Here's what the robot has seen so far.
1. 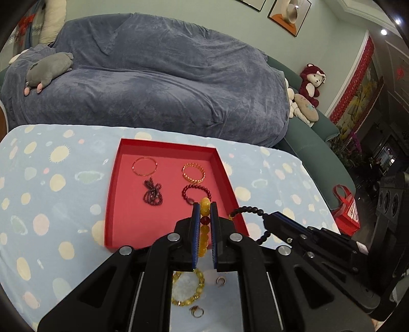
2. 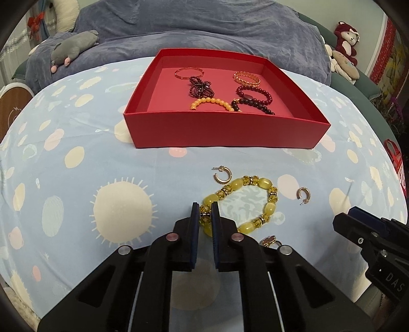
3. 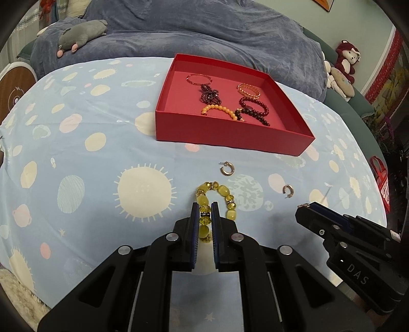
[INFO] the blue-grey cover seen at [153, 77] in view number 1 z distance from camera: 873 mm
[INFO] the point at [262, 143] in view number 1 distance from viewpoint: 1184 mm
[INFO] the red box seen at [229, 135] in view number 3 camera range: 200 mm
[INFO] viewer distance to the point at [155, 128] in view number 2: 143 mm
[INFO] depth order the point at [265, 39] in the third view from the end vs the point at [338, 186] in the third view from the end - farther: The point at [265, 39] in the third view from the end
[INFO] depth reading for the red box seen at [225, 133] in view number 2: 157 mm
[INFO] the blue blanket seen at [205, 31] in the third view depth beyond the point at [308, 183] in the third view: 625 mm
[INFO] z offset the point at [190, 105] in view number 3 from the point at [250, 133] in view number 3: 60 mm
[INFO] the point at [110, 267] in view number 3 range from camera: 53 mm
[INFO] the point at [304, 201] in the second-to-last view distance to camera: 147 mm
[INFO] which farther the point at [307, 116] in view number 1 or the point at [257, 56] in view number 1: The point at [307, 116] in view number 1
